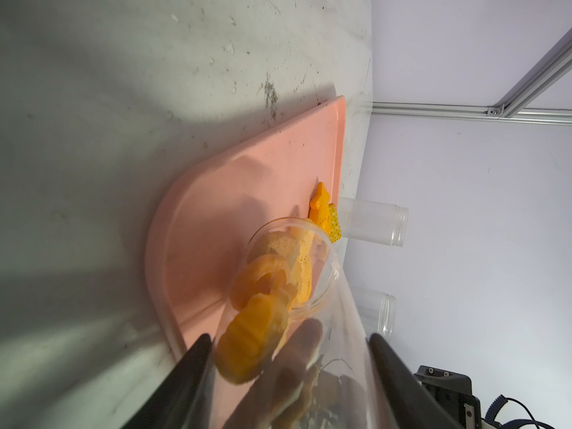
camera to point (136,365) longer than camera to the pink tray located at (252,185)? No
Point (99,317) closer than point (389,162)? Yes
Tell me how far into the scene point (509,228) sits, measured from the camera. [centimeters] I'd say 70.9 centimeters.
